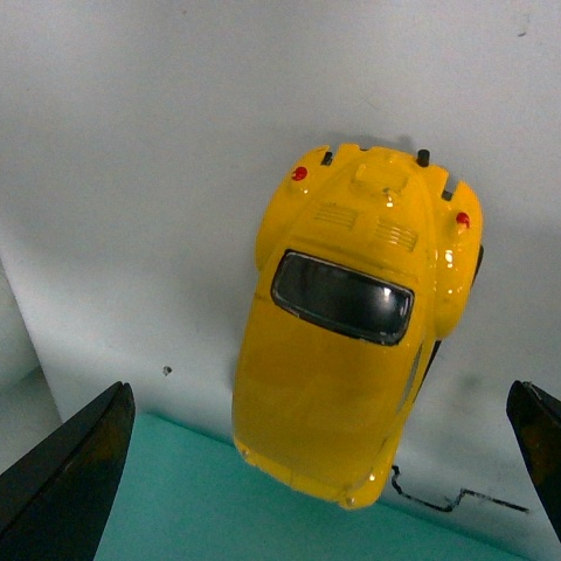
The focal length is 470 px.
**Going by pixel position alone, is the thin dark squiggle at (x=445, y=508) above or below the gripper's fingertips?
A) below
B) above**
A

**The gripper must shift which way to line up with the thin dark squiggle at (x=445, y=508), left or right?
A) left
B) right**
B

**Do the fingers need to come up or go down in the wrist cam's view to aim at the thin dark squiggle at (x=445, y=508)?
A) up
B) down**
B

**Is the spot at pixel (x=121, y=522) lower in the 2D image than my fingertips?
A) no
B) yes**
B

